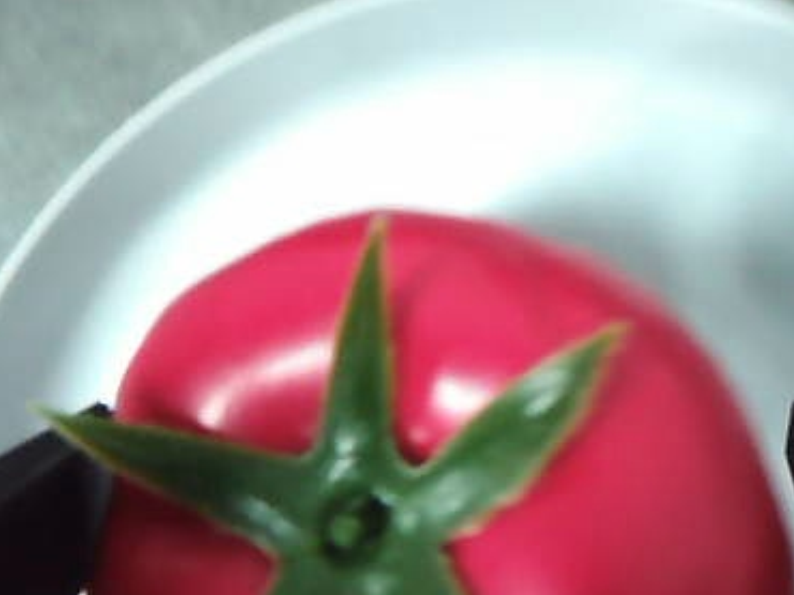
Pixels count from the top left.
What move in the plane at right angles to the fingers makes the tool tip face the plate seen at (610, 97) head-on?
Shift 24 millimeters right and 31 millimeters up.
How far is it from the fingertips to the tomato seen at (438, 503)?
Around 36 millimeters, I'd say.
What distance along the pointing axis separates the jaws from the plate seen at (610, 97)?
Roughly 46 millimeters.
